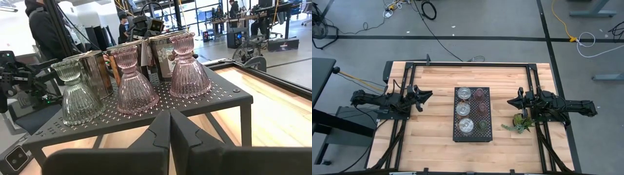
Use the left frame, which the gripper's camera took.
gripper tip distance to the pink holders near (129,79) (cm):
14.1
